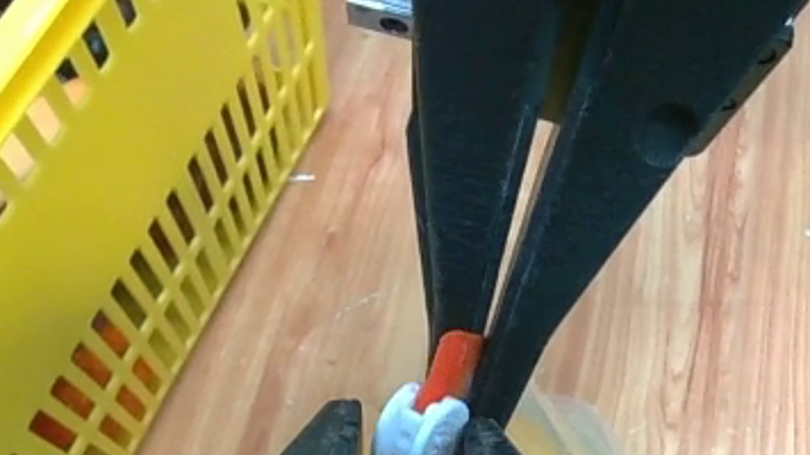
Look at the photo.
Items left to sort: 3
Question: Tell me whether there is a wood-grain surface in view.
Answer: Yes, there is.

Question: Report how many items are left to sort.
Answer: 3 items

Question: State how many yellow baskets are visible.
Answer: There is one yellow basket.

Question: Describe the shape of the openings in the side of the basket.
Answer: The openings are roughly rectangular slots.

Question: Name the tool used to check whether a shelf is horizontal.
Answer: A spirit level

